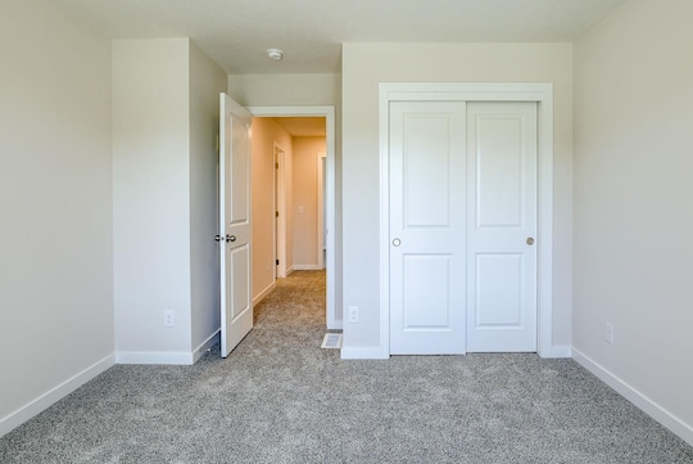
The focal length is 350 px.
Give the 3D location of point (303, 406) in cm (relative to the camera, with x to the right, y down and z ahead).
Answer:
(-25, 103, 214)

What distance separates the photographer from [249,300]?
341 centimetres

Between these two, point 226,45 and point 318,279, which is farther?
point 318,279

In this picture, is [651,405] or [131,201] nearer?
[651,405]

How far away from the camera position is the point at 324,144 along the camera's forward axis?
6744 mm

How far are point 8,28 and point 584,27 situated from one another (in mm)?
3504

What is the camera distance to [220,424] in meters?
1.99

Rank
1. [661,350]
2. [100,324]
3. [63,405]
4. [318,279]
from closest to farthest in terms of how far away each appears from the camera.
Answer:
[661,350] < [63,405] < [100,324] < [318,279]

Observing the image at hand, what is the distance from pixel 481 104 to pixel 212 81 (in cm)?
226

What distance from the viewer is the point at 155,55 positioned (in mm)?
2639

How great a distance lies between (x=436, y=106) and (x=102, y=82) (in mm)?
2456

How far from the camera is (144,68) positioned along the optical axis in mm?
2650

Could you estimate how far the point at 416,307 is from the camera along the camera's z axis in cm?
280

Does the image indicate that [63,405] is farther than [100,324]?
No

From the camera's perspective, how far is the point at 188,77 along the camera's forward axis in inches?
104

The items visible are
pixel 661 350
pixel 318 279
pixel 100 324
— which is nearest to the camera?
pixel 661 350

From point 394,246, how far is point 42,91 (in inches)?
95.9

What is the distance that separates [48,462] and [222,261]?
1407 mm

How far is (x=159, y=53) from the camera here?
2.64 metres

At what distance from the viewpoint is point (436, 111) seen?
106 inches

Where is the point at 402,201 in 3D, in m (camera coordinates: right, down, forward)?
(0.44, -0.24, 2.74)

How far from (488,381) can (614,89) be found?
2.08 metres

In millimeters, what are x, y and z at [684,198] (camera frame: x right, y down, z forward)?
(1710, -170, 1712)
